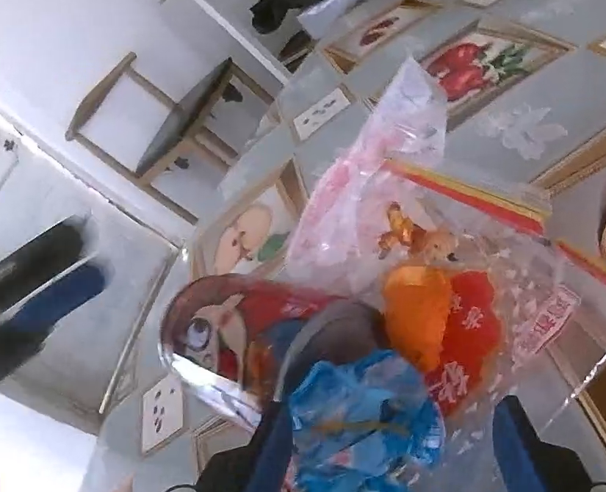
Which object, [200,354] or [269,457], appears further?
[200,354]

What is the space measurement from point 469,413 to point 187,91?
1729 mm

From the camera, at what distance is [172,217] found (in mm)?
1762

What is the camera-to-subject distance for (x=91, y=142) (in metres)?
1.342

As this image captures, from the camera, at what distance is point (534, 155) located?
0.206 m

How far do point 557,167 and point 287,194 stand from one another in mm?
217

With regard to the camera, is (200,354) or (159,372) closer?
(200,354)

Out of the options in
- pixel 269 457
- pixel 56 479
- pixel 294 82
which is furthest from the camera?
pixel 56 479

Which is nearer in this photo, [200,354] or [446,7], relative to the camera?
[200,354]

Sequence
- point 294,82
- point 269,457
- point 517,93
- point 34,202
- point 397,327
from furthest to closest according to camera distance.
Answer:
point 34,202 > point 294,82 > point 517,93 > point 397,327 > point 269,457

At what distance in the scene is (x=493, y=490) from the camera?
0.129 meters

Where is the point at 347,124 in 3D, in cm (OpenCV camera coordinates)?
(3.5, -10.1, 36.7)

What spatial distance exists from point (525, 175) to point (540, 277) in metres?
0.068

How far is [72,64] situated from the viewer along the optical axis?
4.627 ft

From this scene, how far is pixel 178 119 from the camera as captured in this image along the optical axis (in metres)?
1.415

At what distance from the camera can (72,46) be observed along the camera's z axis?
139.8 centimetres

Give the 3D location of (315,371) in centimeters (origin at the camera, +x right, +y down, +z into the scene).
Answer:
(0.3, 3.7, 12.9)

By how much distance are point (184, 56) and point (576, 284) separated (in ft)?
5.820

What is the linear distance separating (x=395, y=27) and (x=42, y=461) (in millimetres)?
1673

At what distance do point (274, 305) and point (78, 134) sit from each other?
4.605ft

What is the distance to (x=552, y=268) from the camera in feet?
0.520

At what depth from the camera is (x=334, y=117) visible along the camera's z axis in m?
0.394

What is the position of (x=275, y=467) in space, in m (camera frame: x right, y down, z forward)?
(-0.008, 0.051, 0.097)
